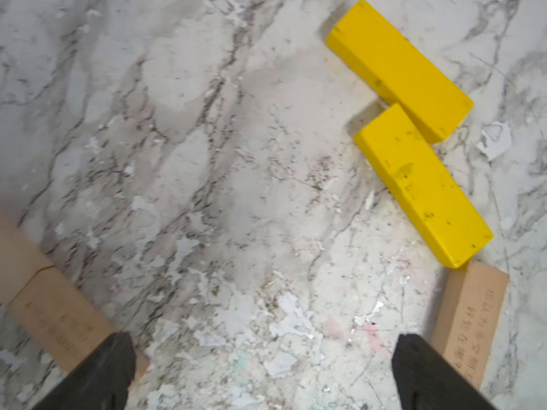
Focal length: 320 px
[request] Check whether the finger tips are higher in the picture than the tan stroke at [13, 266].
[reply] No
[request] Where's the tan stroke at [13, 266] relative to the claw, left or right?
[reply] Left
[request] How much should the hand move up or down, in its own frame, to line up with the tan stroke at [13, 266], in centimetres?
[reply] 3.5 cm down
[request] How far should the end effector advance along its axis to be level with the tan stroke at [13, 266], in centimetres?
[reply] 6.9 cm
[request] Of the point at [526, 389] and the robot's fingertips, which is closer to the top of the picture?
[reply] The robot's fingertips
